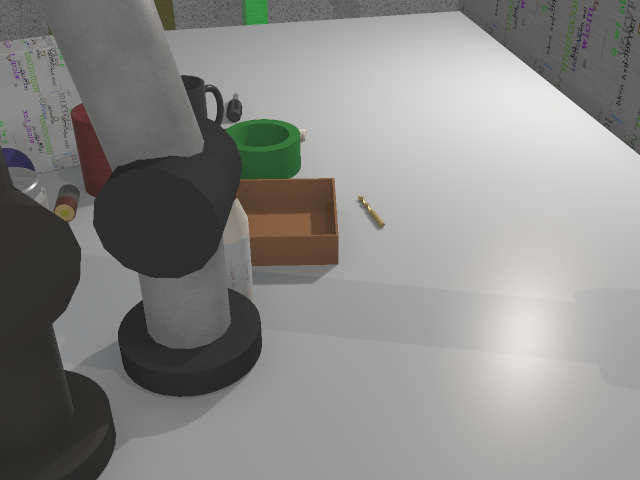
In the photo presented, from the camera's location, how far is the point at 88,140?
0.940 metres

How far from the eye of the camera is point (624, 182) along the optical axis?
3.297 ft

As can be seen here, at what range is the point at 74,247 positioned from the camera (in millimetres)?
509

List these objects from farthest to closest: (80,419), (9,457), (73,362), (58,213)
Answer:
(58,213), (73,362), (80,419), (9,457)

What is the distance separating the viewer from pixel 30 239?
0.482 m

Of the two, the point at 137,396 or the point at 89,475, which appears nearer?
the point at 89,475

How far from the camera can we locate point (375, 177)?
1.024 meters

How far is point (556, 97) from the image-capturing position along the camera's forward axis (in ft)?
4.124

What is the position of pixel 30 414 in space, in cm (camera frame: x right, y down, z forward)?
(-21.1, 12.7, 55.5)

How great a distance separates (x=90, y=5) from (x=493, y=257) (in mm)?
519

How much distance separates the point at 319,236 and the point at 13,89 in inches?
17.99

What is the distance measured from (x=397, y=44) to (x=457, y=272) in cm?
78.5

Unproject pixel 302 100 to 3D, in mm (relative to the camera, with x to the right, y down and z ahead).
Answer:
(-29, -230, 1257)

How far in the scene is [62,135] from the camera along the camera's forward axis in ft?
3.381

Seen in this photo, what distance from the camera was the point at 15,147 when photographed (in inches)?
39.80

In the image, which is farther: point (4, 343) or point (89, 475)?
point (89, 475)

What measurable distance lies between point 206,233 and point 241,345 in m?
0.134

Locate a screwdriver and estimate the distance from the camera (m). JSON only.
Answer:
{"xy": [234, 109], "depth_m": 1.172}
